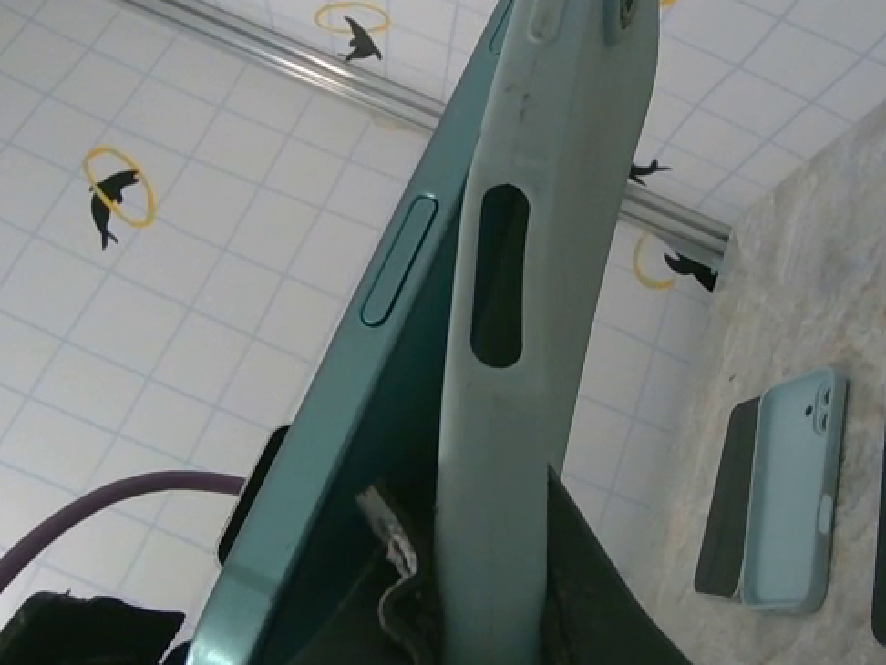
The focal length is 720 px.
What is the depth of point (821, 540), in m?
0.40
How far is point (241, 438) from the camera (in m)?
0.74
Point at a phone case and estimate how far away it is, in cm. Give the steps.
Pixel: (801, 410)
Edges: (781, 609), (804, 375)
Size in the image = √((804 − 781)² + (609 − 375)²) = 235 px
Real size ≈ 15.3 cm
Depth = focal length × real size ÷ size in the image = 720 × 15.3 ÷ 235 = 46.9 cm
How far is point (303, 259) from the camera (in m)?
0.81
